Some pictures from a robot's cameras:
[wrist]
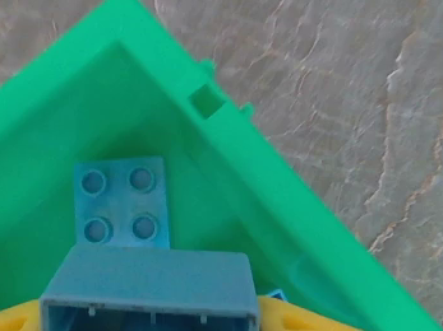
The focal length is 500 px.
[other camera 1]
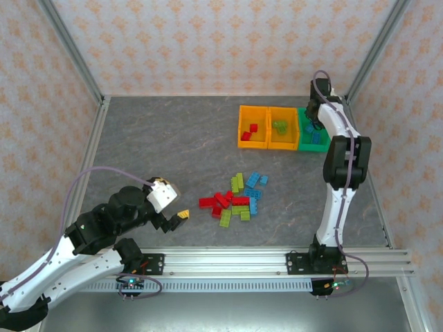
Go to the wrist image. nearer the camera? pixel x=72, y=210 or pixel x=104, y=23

pixel x=104, y=23

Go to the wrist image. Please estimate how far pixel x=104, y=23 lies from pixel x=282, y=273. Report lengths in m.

0.099

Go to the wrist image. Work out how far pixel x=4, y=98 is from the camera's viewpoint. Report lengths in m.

0.113

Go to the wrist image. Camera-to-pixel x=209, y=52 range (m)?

0.198

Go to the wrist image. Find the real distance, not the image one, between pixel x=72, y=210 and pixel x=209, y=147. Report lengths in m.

0.087

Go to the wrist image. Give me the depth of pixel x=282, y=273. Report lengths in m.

0.168

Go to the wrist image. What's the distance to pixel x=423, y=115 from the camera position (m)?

0.199

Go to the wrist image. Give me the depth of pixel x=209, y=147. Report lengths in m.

0.118

